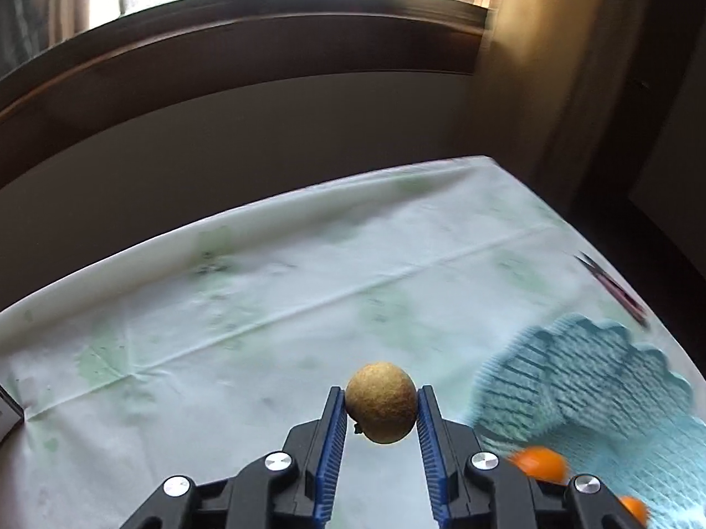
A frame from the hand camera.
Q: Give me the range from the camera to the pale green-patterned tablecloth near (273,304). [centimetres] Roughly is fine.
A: 24 cm
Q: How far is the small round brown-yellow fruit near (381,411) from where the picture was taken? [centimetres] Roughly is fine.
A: 11 cm
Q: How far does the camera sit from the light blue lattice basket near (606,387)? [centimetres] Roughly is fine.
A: 21 cm
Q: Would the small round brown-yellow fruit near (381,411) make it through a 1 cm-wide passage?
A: No
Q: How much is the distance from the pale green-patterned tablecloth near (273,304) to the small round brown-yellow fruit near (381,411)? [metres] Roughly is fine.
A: 0.16 m
